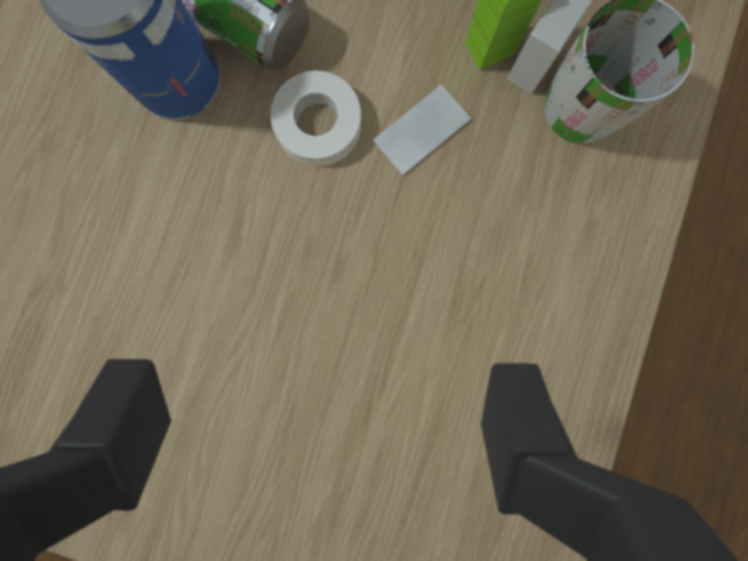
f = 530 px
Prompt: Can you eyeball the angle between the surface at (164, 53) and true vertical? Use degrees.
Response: roughly 0°

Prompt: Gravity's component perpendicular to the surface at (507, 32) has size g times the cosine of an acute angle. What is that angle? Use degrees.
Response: roughly 90°

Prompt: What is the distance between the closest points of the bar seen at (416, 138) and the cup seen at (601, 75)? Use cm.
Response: roughly 6 centimeters

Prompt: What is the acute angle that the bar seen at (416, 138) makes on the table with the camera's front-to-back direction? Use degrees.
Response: roughly 53°

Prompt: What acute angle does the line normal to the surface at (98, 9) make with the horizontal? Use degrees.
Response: roughly 90°

